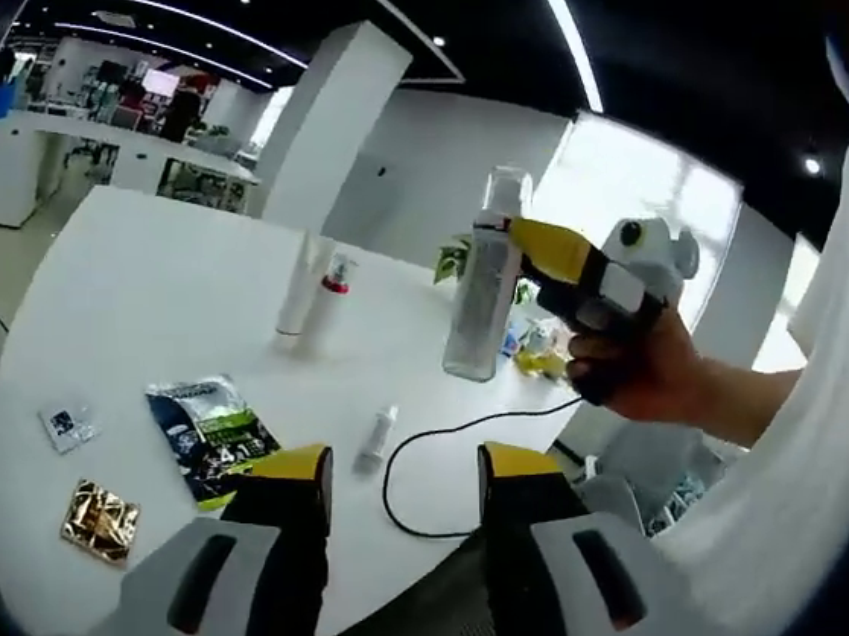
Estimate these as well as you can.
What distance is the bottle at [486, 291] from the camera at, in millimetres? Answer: Roughly 166 mm from the viewpoint.
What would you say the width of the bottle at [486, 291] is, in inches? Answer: Just about 1.1 in.
